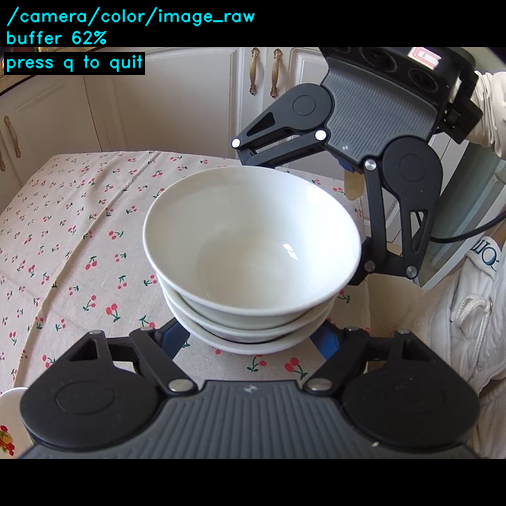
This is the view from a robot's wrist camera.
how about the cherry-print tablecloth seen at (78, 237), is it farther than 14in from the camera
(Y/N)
N

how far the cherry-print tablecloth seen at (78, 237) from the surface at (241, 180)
8.0in

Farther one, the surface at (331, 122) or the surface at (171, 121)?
the surface at (171, 121)

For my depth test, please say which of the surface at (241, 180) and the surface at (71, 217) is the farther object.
the surface at (71, 217)

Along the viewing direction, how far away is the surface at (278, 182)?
5.8in

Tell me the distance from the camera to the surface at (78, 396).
1.8in

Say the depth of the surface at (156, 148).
28.3in

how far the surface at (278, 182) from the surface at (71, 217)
10.4in

